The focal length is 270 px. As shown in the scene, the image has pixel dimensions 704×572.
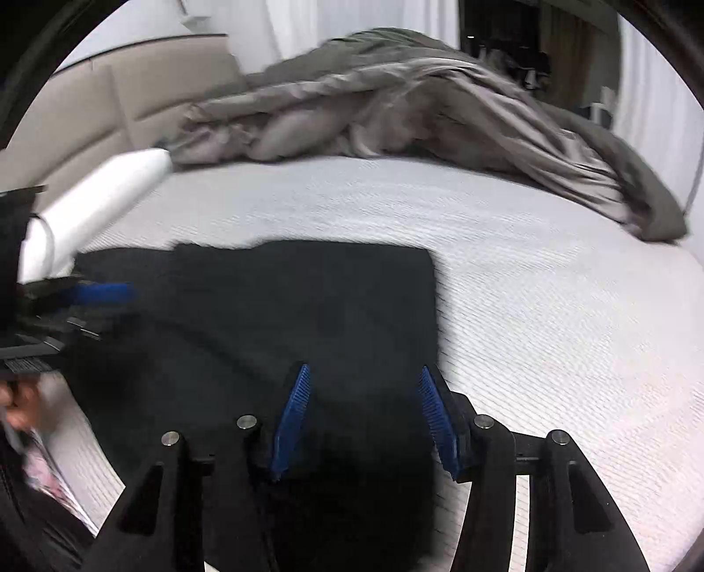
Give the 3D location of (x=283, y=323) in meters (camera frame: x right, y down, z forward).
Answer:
(-0.052, 0.020, 0.185)

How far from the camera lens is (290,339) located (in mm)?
175

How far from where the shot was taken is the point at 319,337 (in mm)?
177

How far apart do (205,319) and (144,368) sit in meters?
0.064

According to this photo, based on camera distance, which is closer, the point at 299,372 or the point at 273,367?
the point at 299,372

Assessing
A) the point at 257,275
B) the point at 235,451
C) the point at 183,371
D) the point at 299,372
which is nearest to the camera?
the point at 235,451

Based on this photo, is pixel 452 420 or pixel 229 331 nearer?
pixel 452 420

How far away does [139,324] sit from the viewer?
0.583ft

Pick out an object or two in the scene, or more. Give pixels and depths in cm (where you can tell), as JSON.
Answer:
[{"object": "black pants", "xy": [273, 317], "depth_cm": 18.9}, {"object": "mattress", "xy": [550, 308]}]

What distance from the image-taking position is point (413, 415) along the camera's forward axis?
0.451 ft

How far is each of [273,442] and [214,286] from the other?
0.185 m

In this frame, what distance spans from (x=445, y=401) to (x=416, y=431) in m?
0.059

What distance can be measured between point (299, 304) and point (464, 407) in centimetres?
14.5

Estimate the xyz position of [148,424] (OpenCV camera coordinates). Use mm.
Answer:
(-132, 81, 118)

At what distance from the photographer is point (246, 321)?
184 millimetres

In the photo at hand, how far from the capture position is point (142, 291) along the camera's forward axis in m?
0.211

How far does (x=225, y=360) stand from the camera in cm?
15.9

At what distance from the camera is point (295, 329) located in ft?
0.593
